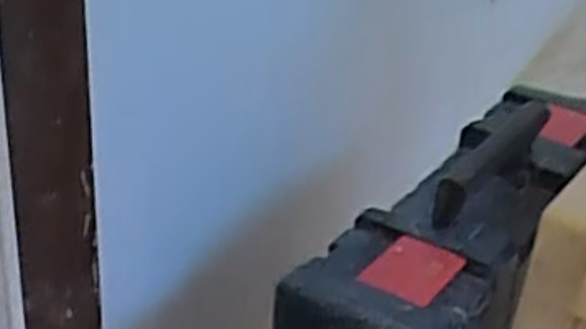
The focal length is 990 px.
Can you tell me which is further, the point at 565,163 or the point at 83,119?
the point at 565,163

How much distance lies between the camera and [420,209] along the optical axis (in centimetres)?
95.3

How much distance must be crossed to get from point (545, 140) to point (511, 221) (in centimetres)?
13.0

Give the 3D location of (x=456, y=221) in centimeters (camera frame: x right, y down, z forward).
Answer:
(15.2, 5.3, 91.3)

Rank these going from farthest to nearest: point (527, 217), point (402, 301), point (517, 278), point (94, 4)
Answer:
1. point (527, 217)
2. point (517, 278)
3. point (402, 301)
4. point (94, 4)

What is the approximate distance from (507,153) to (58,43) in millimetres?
579

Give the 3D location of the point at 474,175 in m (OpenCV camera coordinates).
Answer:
(0.169, 0.010, 0.912)

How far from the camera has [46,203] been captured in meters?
0.582

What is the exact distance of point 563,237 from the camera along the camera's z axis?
86.8 cm

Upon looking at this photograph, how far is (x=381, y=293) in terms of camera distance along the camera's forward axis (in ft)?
2.641

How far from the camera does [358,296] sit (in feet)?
2.597

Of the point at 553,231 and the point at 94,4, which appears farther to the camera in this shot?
the point at 553,231

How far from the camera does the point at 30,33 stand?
50.8 cm

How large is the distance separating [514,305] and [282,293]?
230mm

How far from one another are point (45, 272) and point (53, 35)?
0.152m

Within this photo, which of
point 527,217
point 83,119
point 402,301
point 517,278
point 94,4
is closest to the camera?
point 83,119

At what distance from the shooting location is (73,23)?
22.07 inches

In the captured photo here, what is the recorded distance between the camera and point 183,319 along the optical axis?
4.191 feet

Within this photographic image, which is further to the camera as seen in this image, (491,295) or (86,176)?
(491,295)

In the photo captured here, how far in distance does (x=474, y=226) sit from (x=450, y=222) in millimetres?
25

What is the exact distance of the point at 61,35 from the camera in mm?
543

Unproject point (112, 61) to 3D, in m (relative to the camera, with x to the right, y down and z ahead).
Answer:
(-0.155, -0.089, 0.850)

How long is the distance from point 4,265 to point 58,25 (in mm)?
132
